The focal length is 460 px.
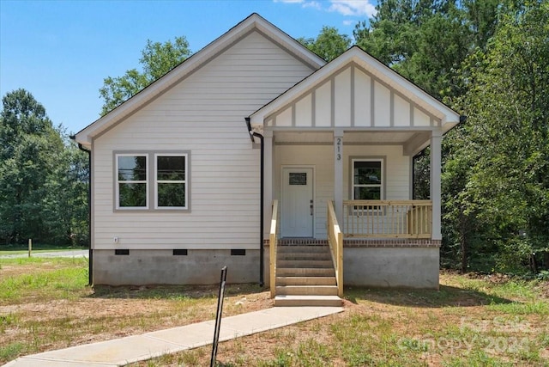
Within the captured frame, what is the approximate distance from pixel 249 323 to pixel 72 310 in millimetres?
4081

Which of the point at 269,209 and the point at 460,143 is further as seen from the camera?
the point at 460,143

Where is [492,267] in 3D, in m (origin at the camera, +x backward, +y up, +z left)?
(-16.08, -2.97, -7.71)

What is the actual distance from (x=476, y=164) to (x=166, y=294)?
1036 cm

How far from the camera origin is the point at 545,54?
540 inches

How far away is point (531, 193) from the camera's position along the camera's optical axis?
13211 millimetres

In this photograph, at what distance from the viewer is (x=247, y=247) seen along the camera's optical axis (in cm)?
1230

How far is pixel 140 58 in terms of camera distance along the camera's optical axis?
107ft

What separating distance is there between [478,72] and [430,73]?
5065 mm

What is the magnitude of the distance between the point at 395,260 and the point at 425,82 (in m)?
12.2

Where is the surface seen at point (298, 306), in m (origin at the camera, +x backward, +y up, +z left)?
(-8.76, -2.36, -0.45)

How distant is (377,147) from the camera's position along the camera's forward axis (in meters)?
13.2

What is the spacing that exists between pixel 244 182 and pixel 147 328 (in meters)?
5.87

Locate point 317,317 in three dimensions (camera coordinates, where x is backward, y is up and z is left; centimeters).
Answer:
(-774, -228, -74)

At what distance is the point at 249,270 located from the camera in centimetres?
1227

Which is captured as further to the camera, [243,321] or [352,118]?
[352,118]

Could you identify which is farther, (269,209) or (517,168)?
(517,168)

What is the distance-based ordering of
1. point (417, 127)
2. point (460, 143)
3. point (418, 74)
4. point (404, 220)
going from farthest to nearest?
point (418, 74) → point (460, 143) → point (404, 220) → point (417, 127)

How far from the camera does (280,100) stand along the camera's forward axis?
412 inches

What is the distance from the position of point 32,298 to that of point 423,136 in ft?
33.6

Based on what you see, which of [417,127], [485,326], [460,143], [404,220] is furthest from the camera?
[460,143]

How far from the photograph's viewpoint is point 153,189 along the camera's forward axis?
40.4ft

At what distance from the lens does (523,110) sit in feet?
45.6
